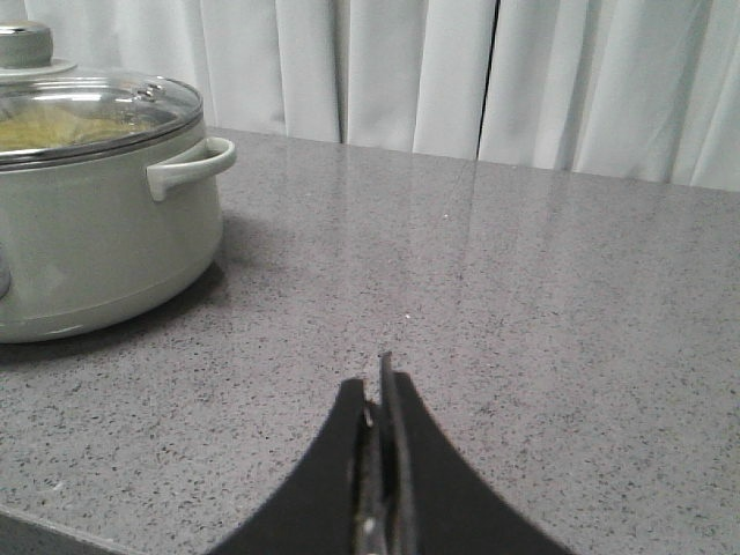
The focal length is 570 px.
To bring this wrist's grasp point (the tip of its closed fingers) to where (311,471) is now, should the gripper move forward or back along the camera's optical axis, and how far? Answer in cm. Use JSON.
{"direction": "back", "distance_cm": 3.7}

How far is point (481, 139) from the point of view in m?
0.782

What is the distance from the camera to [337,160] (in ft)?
2.533

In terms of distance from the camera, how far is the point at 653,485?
31.3 centimetres

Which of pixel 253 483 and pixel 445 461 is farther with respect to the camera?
pixel 253 483

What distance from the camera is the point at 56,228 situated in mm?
349

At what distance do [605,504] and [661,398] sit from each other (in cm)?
10.8

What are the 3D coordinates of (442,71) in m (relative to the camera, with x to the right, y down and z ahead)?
(0.099, -0.253, 0.749)

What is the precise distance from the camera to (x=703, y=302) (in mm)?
482

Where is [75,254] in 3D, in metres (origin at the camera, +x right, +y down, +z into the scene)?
(-0.184, -0.006, 0.362)

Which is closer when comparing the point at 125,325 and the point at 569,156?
the point at 125,325

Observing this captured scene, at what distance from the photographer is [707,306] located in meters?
0.475

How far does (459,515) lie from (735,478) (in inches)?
12.94

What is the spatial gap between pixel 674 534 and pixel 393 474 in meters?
0.269

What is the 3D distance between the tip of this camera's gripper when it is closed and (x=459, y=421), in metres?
0.248

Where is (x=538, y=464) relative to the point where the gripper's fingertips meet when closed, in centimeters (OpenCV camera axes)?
(9.4, 8.1, 20.6)

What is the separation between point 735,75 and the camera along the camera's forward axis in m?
0.651

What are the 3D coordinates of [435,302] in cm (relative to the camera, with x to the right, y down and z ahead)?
(5.7, 3.1, 46.8)

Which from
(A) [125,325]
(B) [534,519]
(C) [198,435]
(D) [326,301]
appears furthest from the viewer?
(D) [326,301]

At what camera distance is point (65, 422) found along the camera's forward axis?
0.339 meters

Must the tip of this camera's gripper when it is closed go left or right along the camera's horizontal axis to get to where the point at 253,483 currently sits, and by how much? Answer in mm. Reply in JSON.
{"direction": "left", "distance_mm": 63}

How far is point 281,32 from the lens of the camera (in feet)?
2.559

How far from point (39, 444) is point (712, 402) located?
411 millimetres

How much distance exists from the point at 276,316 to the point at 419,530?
384 mm

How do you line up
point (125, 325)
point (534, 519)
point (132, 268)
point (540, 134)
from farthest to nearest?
point (540, 134) > point (125, 325) > point (132, 268) > point (534, 519)

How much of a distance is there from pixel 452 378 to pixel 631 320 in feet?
0.557

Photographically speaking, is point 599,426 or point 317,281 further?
point 317,281
